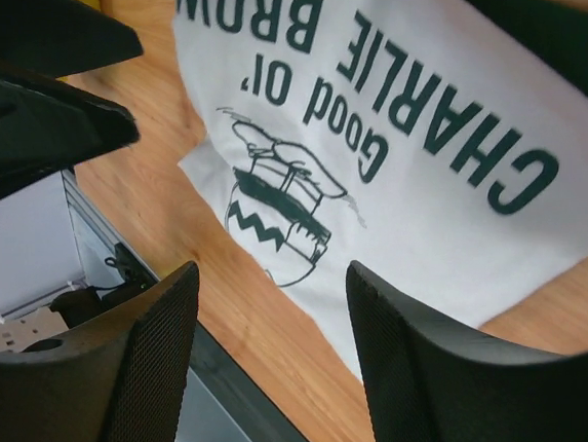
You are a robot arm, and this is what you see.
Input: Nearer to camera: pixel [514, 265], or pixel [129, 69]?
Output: pixel [514, 265]
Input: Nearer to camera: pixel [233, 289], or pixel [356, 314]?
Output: pixel [356, 314]
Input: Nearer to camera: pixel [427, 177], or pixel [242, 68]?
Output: pixel [427, 177]
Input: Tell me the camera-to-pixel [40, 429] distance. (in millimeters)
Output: 53
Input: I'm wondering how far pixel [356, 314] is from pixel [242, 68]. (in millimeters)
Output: 147
